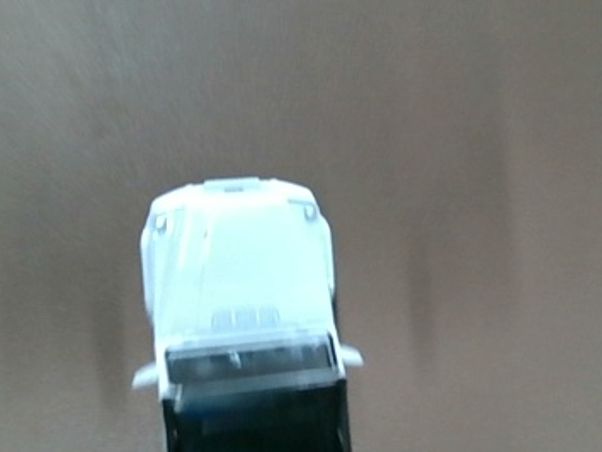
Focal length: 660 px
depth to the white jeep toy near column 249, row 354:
13.7 centimeters
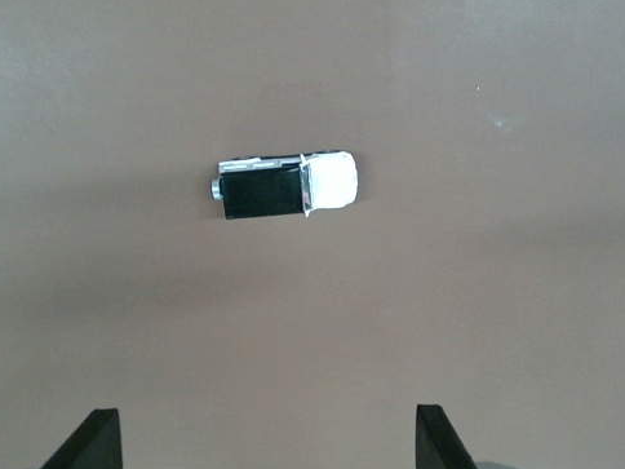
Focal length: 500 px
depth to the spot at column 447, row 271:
51.7 centimeters
